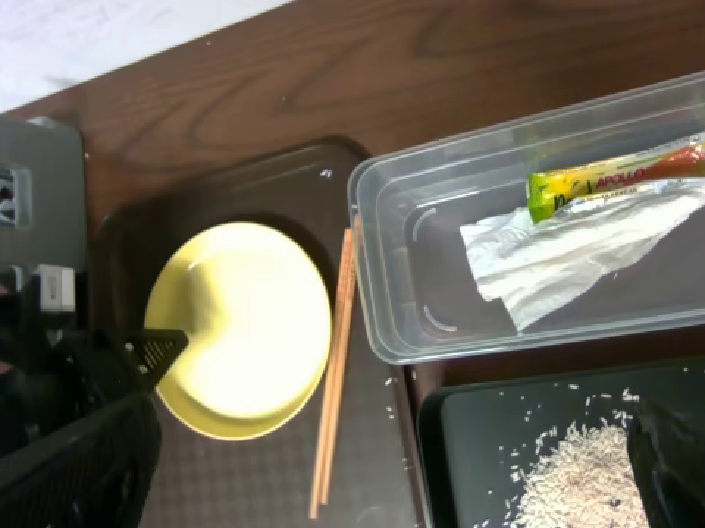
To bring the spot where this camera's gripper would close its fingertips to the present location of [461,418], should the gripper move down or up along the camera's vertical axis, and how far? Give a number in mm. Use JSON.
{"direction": "down", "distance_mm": 85}

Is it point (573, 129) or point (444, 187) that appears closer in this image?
point (573, 129)

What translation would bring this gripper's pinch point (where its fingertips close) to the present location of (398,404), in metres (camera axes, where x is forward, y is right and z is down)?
(0.285, 0.031, 0.078)

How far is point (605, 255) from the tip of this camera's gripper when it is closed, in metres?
0.290

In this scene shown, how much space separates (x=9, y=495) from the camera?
6.4 cm

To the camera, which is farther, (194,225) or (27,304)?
(194,225)

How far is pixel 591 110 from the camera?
0.282 meters

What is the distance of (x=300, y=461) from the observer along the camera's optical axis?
40.3 cm

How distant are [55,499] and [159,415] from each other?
0.423 metres

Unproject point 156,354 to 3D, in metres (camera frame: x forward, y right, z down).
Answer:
(0.415, -0.164, 0.076)

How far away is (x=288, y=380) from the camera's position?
1.365ft

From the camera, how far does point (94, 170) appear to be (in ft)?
1.738

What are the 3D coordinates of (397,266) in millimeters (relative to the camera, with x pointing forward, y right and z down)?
(382, 37, 2)

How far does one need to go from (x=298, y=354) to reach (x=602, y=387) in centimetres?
24.2

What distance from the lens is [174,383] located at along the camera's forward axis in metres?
0.451

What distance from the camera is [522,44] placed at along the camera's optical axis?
385 mm

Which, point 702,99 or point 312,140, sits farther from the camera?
point 312,140

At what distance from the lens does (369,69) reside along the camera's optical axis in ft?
1.413

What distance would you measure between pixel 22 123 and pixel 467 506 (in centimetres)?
53.1

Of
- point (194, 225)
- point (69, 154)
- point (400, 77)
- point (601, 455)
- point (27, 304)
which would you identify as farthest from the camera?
point (69, 154)

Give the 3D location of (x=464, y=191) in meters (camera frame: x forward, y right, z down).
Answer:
(0.377, 0.091, -0.058)

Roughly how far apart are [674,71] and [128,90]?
52.1 cm

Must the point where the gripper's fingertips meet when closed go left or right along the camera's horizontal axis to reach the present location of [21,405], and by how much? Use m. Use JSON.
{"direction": "left", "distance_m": 0.221}

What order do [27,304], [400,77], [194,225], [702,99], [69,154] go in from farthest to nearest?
[69,154], [194,225], [400,77], [27,304], [702,99]

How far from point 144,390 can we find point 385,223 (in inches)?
8.53

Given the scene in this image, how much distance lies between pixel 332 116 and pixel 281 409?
26.5 cm

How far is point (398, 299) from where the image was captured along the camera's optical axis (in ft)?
1.228
